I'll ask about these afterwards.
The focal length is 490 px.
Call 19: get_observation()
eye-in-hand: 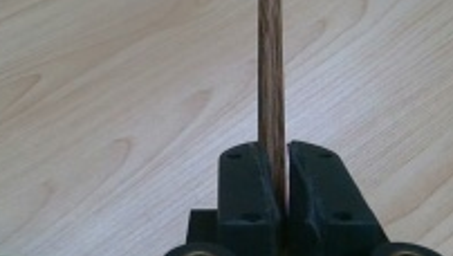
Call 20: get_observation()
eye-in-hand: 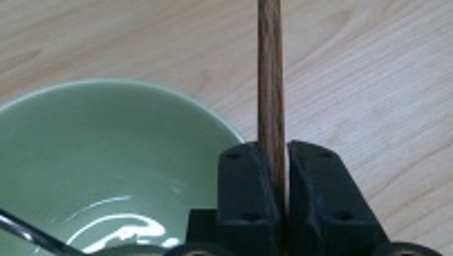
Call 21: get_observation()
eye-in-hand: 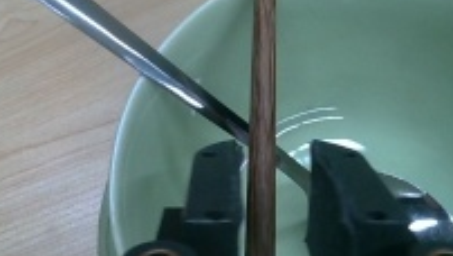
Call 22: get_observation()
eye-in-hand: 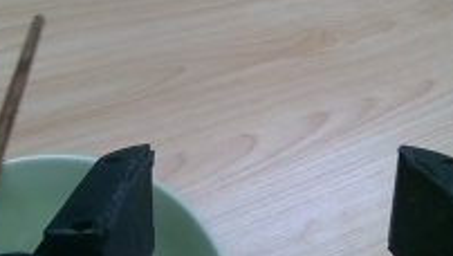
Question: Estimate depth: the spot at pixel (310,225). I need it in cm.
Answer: ~25 centimetres

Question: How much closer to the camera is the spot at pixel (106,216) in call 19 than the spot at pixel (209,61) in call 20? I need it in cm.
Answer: 4 centimetres

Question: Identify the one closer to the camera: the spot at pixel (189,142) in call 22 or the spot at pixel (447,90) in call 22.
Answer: The spot at pixel (189,142) in call 22

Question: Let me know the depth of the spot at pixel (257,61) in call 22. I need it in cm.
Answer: ~31 centimetres

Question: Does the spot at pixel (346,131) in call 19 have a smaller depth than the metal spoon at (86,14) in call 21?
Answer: No

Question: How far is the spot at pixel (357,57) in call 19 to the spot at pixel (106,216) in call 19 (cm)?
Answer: ~16 centimetres

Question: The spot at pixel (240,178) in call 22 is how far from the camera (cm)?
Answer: ~26 centimetres

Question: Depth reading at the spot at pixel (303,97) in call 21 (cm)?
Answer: ~17 centimetres

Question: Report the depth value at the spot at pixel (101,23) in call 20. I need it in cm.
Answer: ~28 centimetres

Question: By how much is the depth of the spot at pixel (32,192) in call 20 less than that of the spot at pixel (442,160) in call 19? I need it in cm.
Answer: 5 centimetres

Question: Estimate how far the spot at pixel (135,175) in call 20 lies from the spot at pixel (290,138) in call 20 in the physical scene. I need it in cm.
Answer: ~8 centimetres

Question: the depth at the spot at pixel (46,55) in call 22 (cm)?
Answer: ~30 centimetres

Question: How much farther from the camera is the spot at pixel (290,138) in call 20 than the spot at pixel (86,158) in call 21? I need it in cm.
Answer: 5 centimetres

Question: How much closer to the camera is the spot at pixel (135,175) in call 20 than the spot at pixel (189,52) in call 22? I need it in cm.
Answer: 11 centimetres

